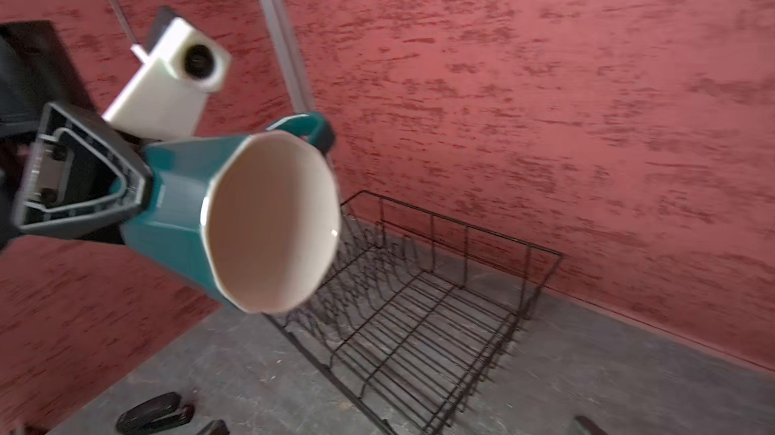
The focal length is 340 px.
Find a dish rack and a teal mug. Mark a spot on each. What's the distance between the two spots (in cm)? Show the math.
Dish rack: pixel (420, 305), depth ≈ 63.3 cm
Teal mug: pixel (230, 192), depth ≈ 14.2 cm
Difference across the image ≈ 17.0 cm
Depth difference = 63.3 - 14.2 = 49.1 cm
Distance = √(difference across the image² + depth difference²) = √(17.0² + 49.1²) = 52.0 cm
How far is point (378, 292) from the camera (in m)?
0.68
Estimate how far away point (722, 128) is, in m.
0.36
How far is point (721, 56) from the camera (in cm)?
33.2
